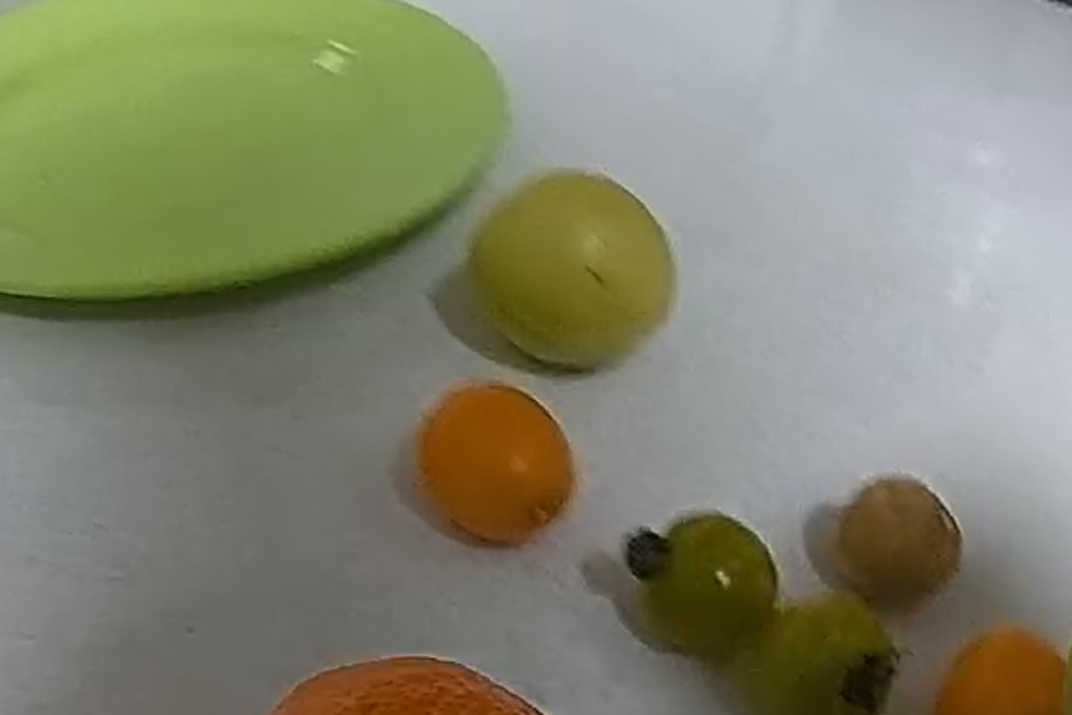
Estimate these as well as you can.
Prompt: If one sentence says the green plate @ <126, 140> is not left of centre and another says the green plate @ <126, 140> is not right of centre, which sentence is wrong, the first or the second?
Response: the first

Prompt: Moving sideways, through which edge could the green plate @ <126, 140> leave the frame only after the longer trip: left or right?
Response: right

